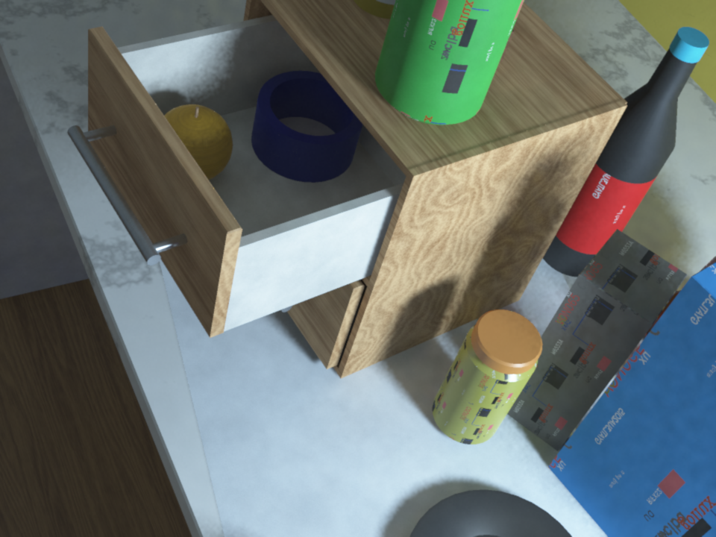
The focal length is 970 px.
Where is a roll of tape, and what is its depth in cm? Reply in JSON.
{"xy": [294, 146], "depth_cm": 84.4}
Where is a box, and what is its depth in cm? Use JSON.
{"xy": [594, 335], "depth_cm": 81.2}
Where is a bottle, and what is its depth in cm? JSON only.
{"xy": [627, 159], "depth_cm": 94.2}
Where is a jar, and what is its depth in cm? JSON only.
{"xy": [487, 376], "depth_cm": 82.0}
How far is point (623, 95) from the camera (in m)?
1.312
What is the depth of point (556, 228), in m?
0.945
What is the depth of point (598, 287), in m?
0.781
